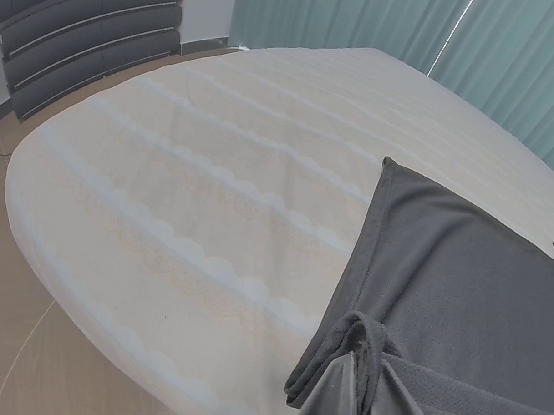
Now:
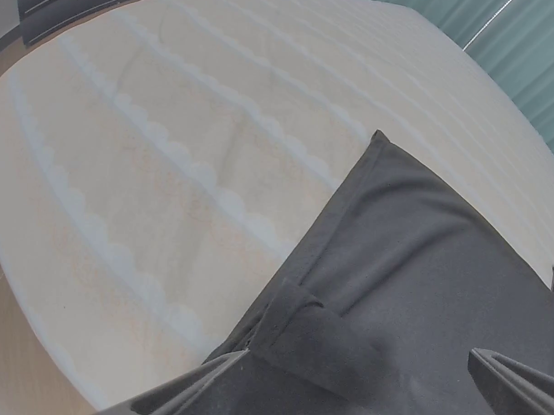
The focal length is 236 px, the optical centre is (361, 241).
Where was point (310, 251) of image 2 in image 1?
[366, 247]
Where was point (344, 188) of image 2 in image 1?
[375, 202]
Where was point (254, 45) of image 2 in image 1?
[271, 103]
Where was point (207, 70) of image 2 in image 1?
[244, 125]
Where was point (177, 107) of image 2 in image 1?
[233, 154]
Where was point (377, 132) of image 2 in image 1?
[386, 158]
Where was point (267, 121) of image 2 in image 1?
[306, 160]
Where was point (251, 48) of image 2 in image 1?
[270, 105]
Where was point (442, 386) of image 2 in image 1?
[489, 339]
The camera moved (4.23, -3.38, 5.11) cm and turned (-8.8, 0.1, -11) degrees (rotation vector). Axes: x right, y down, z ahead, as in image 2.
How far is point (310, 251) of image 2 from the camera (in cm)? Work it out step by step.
In image 1: (366, 247)
Lens distortion: small
Corrected for the turn = (366, 247) rotated by (8.8, -0.1, 11) degrees = (368, 212)
Disparity in x = 368 − 310 = 58 px
Pixels from centre = 368 − 361 = 7 px
Depth = (focal length × move right − pixels from centre × move ahead) ÷ disparity = (236 × 4.23 − 7 × 5.11) ÷ 58 = (998.28 − 35.77) ÷ 58 = 962.51 ÷ 58 = 16.6 cm
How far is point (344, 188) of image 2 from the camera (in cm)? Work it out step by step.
In image 1: (375, 202)
Lens distortion: small
Corrected for the turn = (375, 202) rotated by (8.8, -0.1, 11) degrees = (386, 167)
Disparity in x = 386 − 344 = 42 px
Pixels from centre = 386 − 361 = 25 px
Depth = (focal length × move right − pixels from centre × move ahead) ÷ disparity = (236 × 4.23 − 25 × 5.11) ÷ 42 = (998.28 − 127.75) ÷ 42 = 870.53 ÷ 42 = 20.7 cm
